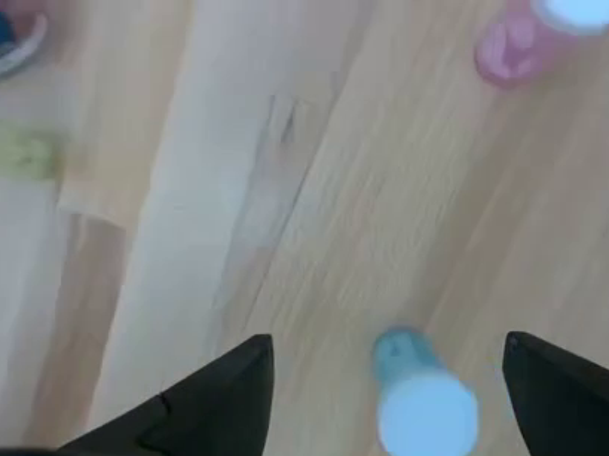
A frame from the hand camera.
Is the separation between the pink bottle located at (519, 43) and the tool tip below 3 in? No.
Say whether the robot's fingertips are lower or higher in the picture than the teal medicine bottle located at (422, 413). Higher.
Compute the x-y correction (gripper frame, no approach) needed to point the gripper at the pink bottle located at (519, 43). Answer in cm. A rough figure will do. right by 5; up by 7
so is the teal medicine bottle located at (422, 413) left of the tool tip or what No.
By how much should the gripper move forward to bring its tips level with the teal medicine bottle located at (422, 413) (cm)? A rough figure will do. 1
